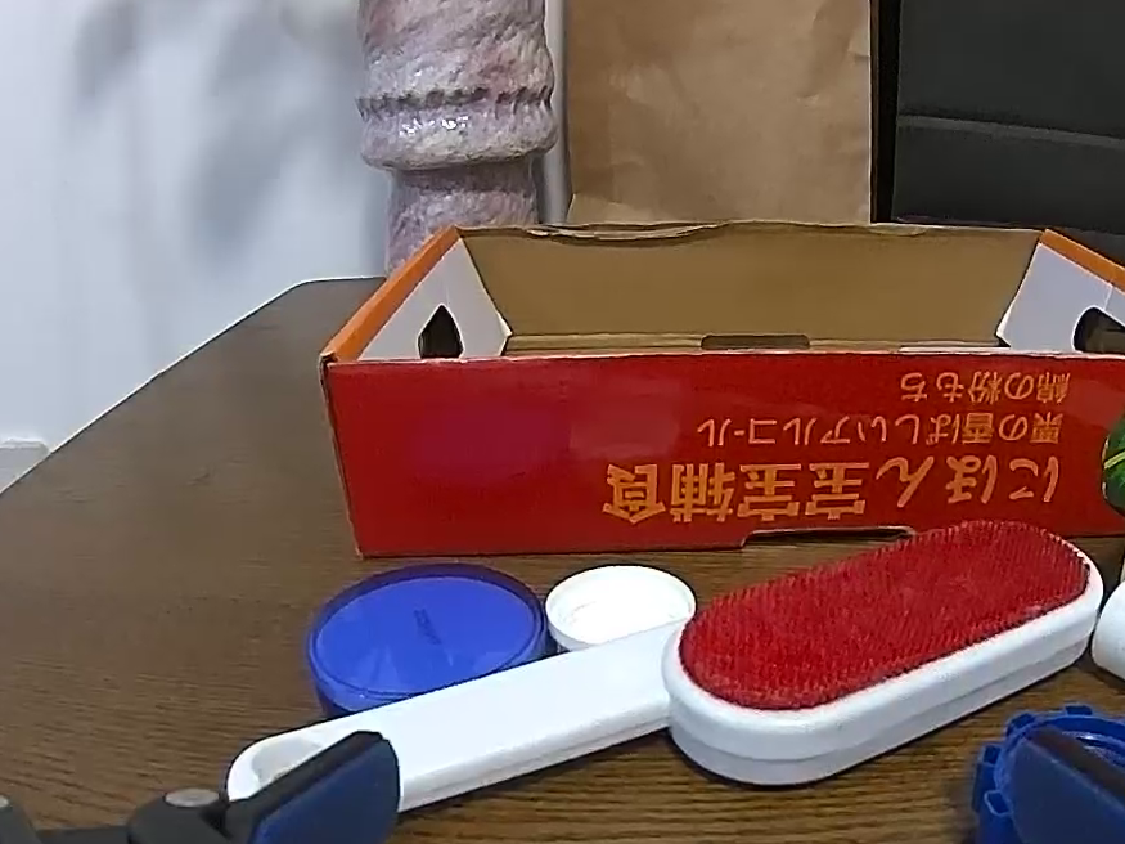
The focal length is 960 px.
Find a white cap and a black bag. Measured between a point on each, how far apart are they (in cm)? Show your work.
White cap: pixel (601, 605), depth ≈ 26.2 cm
Black bag: pixel (1072, 0), depth ≈ 50.5 cm
Offset across the image ≈ 42.4 cm
Depth offset = 50.5 - 26.2 = 24.3 cm
Distance = sqrt(offset across the image^2 + depth offset^2) = sqrt(42.4^2 + 24.3^2) = 48.9 cm
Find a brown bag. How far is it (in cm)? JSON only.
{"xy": [715, 30], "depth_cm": 56.9}
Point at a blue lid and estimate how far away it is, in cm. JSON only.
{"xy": [401, 633], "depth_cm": 24.9}
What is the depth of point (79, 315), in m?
0.742
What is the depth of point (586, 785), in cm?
22.2
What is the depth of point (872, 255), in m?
0.504
